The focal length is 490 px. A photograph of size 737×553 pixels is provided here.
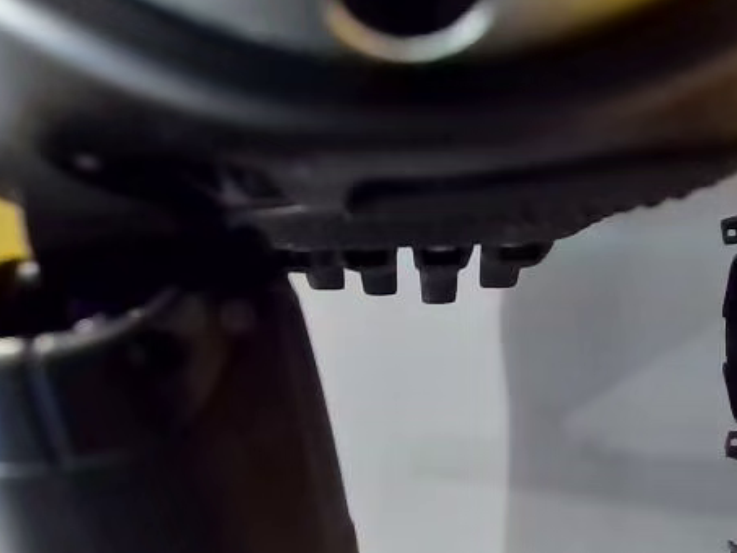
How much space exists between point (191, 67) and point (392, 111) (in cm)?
2.1

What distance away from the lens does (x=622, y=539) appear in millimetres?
153

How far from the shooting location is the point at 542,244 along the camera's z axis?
11.3 cm

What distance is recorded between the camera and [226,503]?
0.166 feet

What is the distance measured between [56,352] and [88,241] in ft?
0.063

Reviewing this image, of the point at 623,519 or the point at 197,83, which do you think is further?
the point at 623,519

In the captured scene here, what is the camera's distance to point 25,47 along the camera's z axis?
52 millimetres

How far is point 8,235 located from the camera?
6.96 inches

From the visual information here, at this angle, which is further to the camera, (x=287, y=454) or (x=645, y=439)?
(x=645, y=439)

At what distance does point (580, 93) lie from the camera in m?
0.056

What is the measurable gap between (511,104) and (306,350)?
1.59 inches

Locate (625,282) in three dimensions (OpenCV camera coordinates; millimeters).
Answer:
(85, 2, 164)

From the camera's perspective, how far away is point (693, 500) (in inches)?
5.78

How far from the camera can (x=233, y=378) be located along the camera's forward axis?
54 mm

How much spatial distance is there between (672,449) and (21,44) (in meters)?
0.181

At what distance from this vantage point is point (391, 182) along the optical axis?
62 mm

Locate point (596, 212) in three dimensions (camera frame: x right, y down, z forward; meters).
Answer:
(0.032, -0.009, 0.071)

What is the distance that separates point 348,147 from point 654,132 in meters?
0.036

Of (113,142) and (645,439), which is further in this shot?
(645,439)

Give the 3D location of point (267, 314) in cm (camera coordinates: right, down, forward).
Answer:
(-1.3, 0.5, 6.4)
